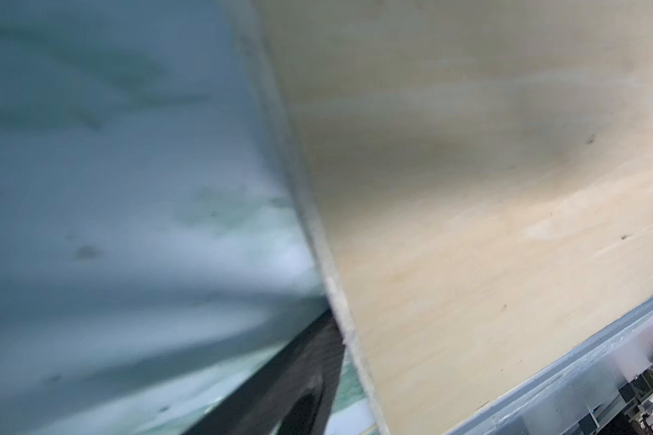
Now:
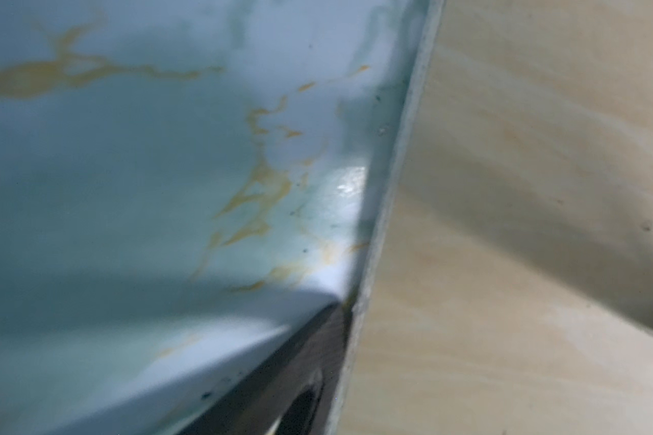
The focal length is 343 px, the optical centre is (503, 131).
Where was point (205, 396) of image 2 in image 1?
moved
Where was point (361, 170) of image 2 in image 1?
moved
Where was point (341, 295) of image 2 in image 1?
moved
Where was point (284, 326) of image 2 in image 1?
moved
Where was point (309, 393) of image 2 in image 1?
on the gripper
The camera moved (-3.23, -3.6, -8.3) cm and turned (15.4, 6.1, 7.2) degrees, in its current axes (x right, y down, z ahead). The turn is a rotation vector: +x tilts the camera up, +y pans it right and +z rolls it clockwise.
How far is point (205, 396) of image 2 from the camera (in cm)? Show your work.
In image 1: it moved, so can't triangulate
Depth ≈ 7.8 cm
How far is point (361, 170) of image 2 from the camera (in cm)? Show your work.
In image 1: it moved, so can't triangulate
Depth ≈ 8.4 cm
